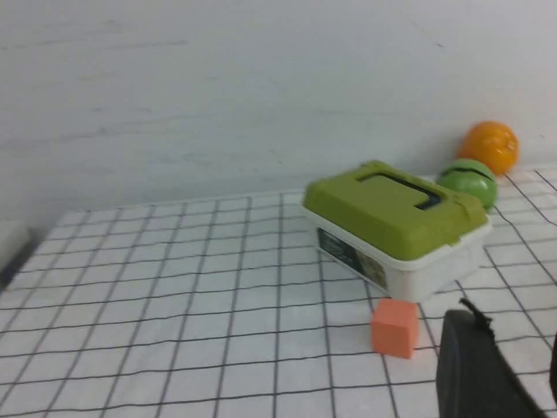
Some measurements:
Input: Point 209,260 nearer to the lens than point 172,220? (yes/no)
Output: Yes
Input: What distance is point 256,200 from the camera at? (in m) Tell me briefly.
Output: 0.682 m from the camera.
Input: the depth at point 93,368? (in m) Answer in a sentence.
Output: It's about 0.433 m away.
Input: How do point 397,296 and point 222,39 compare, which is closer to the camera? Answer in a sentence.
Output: It's point 397,296.
